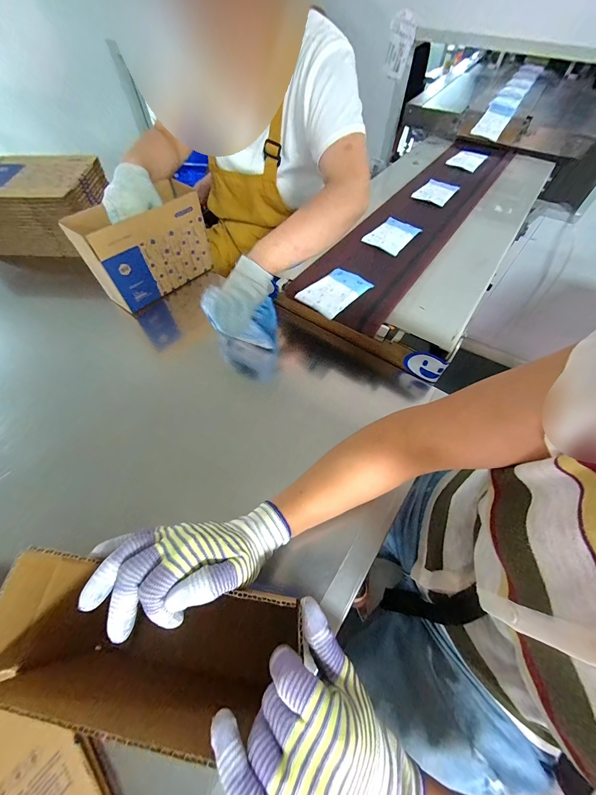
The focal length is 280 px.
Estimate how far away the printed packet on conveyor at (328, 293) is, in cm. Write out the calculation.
Opposite edges: (294, 297), (373, 285)
True size ≈ 15.0 cm
Size in the image = sqrt((373 - 294)^2 + (297 - 285)^2) = 80 px
Depth = focal length * true size / size in the image = 280 * 15.0 / 80 = 52.5 cm
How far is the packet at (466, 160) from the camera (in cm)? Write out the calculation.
Opposite edges: (445, 163), (488, 156)
True size ≈ 13.8 cm
Size in the image = sqrt((488 - 445)^2 + (163 - 156)^2) = 44 px
Depth = focal length * true size / size in the image = 280 * 13.8 / 44 = 87.8 cm
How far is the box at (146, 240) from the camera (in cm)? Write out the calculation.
Opposite edges: (70, 242), (197, 195)
True size ≈ 29.6 cm
Size in the image = sqrt((197 - 70)^2 + (242 - 195)^2) = 135 px
Depth = focal length * true size / size in the image = 280 * 29.6 / 135 = 61.4 cm
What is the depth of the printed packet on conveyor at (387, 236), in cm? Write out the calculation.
Opposite edges: (360, 240), (421, 231)
True size ≈ 14.0 cm
Size in the image = sqrt((421 - 360)^2 + (240 - 231)^2) = 62 px
Depth = focal length * true size / size in the image = 280 * 14.0 / 62 = 63.2 cm
